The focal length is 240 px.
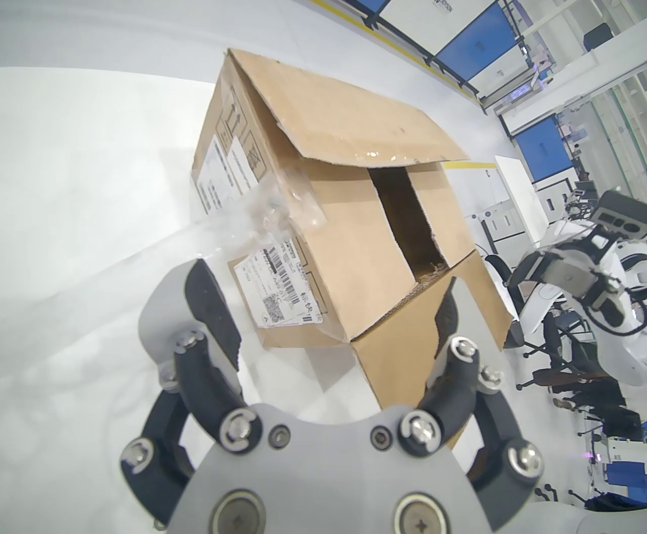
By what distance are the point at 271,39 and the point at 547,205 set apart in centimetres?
283.1

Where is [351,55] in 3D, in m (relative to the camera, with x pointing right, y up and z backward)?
(0.176, 1.828, -2.011)

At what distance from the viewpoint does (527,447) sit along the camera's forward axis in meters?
0.061

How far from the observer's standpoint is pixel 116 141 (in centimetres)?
25.2

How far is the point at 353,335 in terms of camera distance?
0.569 ft

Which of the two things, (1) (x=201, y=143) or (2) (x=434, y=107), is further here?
(2) (x=434, y=107)

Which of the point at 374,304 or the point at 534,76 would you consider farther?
the point at 534,76

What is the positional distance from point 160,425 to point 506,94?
6.743 metres

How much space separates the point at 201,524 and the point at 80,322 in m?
0.252

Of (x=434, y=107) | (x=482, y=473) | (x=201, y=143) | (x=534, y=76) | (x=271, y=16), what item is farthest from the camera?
(x=534, y=76)

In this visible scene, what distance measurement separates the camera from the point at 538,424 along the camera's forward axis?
2314 millimetres

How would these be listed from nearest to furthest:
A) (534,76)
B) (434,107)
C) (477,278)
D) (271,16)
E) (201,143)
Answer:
(201,143) < (477,278) < (271,16) < (434,107) < (534,76)

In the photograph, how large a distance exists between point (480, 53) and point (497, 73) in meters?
0.944

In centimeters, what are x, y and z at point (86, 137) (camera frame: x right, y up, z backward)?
(-25.7, 13.6, -23.5)

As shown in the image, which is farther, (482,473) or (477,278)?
(477,278)

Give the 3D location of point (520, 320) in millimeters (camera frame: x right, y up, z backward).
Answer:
(1398, -394, -1726)

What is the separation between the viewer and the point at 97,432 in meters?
0.190

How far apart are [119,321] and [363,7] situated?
331.4cm

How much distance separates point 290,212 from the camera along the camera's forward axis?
0.559 feet

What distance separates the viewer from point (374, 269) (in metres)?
0.210

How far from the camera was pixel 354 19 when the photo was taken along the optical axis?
224.6 centimetres

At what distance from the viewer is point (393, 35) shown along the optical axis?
271.7cm

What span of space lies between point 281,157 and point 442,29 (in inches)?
161.54
